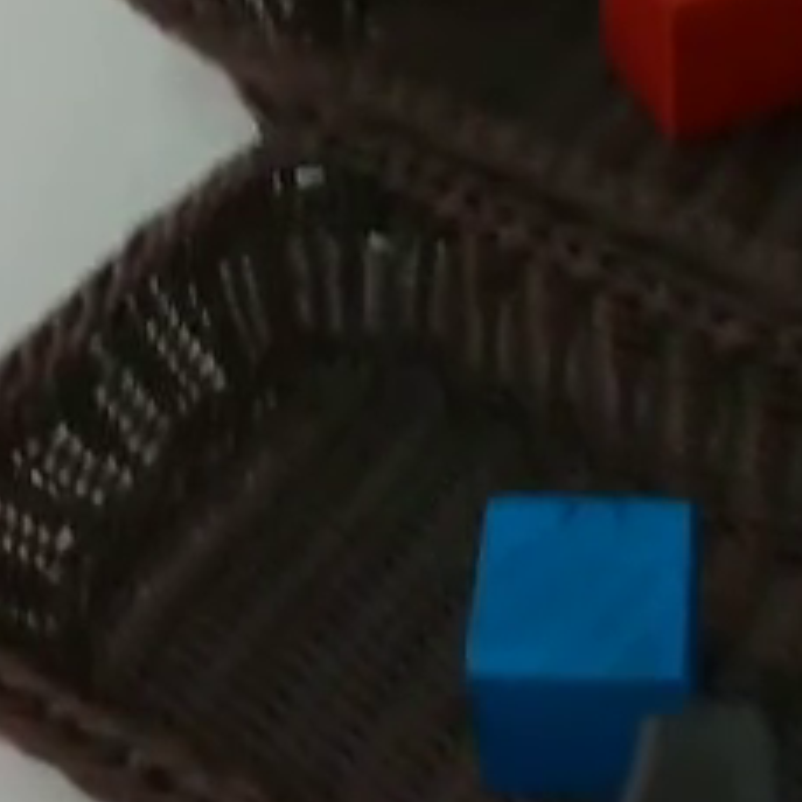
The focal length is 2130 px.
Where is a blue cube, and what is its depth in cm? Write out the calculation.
Pixel: (586, 579)
Opposite edges: (581, 499), (581, 800)
Span in pixels = 800 − 499 = 301 px
True span ≈ 7.0 cm
Distance from the camera = focal length × true span ÷ span in pixels = 2130 × 7.0 ÷ 301 = 49.5 cm
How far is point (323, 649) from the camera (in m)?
0.535
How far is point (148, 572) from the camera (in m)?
0.554
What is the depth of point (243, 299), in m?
0.587
